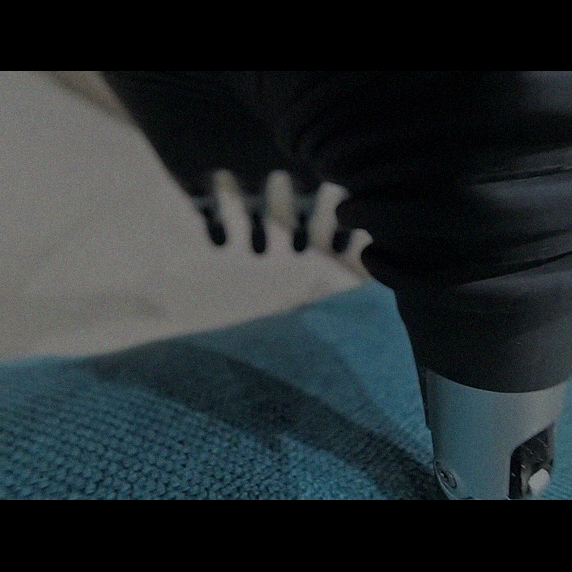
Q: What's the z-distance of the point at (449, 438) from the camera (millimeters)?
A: 91 mm
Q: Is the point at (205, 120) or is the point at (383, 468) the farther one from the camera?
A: the point at (383, 468)
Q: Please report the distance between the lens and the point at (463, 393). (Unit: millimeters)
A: 83 mm
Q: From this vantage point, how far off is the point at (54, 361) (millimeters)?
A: 135 mm
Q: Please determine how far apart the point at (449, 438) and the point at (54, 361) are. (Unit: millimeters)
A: 172 mm
